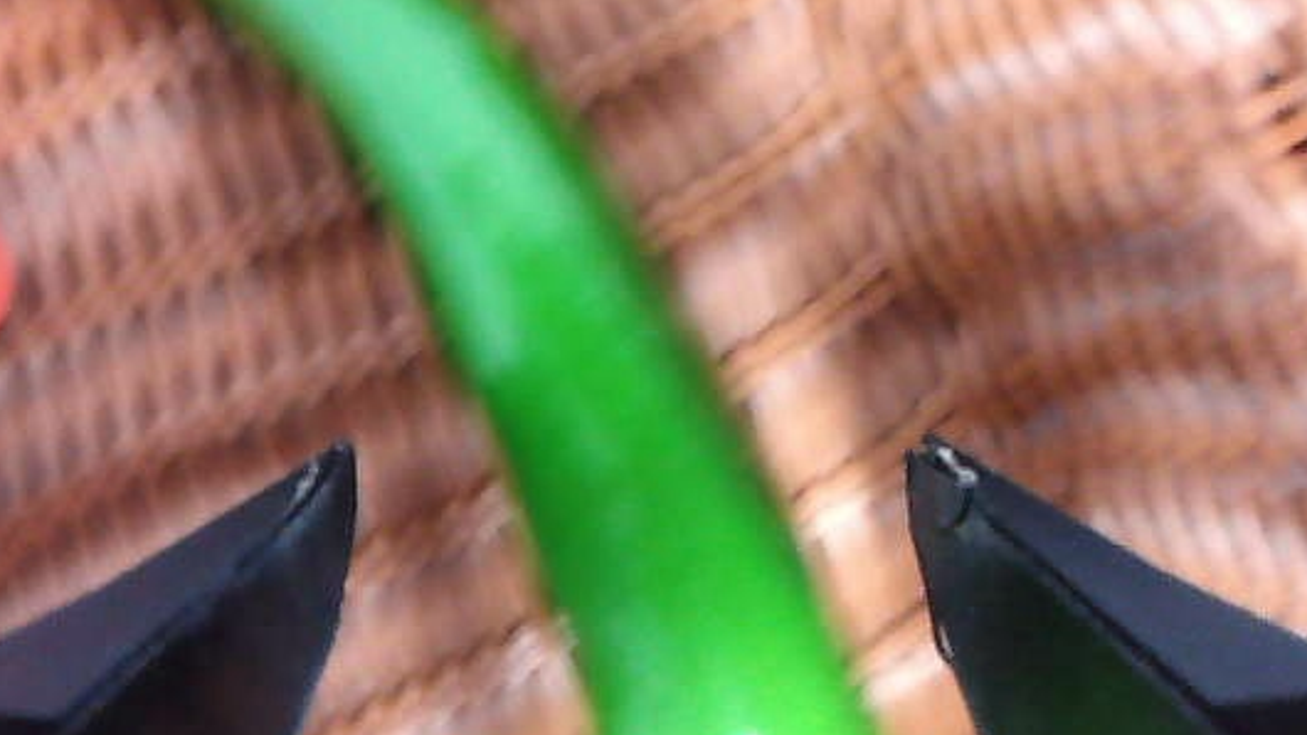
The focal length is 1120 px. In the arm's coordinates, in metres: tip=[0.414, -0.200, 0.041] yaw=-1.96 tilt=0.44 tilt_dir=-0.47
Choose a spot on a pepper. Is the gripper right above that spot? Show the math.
Pepper: at (546, 324)
Where the gripper would land: (636, 479)
Offset right in the picture ≈ -0.010 m
Offset up in the picture ≈ 0.017 m
Picture right, in the arm's axes = (cos(yaw), sin(yaw)) = (cos(-1.96), sin(-1.96)) = (-0.379, -0.925)
Picture up, in the arm's axes = (-sin(yaw), cos(yaw)) = (0.925, -0.379)
Move = offset right × picture right + offset up × picture up = -0.010 × (-0.379, -0.925) + 0.017 × (0.925, -0.379) = (0.020, 0.003) m
Goal = tip + move = (0.414, -0.200) + (0.020, 0.003) = (0.434, -0.197) m
Distance to move = √(0.020² + 0.003²) = 0.02022 m
Lined up (within 0.02 m)? 0.02022 ≥ 0.02, so no
